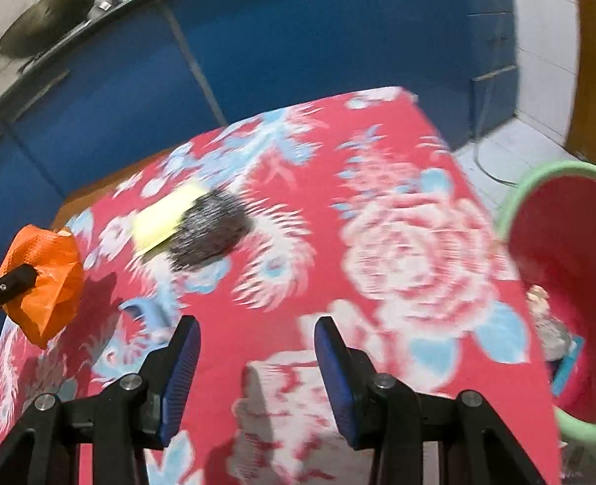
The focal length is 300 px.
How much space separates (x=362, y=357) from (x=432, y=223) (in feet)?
0.444

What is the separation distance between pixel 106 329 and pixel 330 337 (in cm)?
21.2

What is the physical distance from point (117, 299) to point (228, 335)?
126 millimetres

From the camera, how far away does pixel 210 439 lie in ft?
0.472

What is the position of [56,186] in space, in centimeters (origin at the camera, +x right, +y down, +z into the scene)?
(-50.5, -12.2, 48.3)

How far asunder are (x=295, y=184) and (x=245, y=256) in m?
0.080

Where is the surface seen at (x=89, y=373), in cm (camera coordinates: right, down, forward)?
(-16.9, 11.0, 19.0)

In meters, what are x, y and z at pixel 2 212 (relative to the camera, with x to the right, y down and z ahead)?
(-0.647, -0.071, 0.430)

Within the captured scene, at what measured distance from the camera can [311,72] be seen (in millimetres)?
602

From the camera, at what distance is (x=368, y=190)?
0.234 metres

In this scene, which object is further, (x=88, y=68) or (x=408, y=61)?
(x=408, y=61)

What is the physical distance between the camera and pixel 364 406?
0.234 feet

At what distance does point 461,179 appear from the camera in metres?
0.215

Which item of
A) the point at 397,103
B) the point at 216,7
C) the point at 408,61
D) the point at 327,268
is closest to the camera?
the point at 327,268

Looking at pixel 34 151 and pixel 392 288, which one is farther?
pixel 34 151

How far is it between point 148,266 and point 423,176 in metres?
0.249

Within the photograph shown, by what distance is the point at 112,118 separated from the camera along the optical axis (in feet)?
1.548

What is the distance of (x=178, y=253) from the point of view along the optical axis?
0.720 ft

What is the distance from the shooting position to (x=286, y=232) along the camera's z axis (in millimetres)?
230

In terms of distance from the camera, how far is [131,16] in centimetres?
36.6

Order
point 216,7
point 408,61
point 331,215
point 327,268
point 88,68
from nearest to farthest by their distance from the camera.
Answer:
point 327,268
point 331,215
point 88,68
point 216,7
point 408,61

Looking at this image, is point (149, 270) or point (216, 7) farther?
point (216, 7)

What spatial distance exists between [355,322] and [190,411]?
11.4 cm
